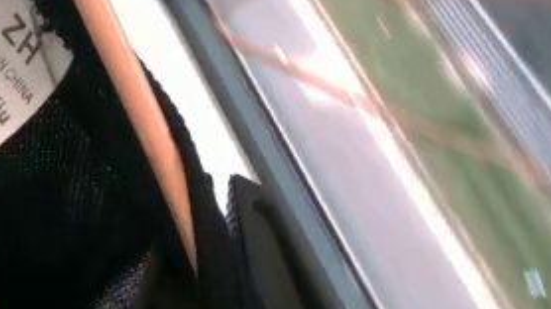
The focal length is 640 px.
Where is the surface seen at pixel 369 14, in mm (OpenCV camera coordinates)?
(179, -273, 1344)

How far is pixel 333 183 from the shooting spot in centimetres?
147.6

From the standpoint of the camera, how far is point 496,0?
1.178 m

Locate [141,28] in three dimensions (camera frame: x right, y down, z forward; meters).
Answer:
(-0.328, -0.309, 1.575)

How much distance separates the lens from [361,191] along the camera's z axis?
4.716 ft

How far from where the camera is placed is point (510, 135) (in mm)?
1205

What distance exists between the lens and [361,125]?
4.621 ft

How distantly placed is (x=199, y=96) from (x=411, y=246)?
23.30 inches

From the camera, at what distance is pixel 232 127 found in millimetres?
1546

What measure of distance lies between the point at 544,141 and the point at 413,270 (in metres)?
0.375

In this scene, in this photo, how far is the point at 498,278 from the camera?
1.271 m

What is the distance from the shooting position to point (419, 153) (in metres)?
1.330

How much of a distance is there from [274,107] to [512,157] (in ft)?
1.801

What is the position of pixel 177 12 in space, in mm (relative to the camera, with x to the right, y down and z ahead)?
(-245, -351, 1611)

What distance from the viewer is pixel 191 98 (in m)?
1.534
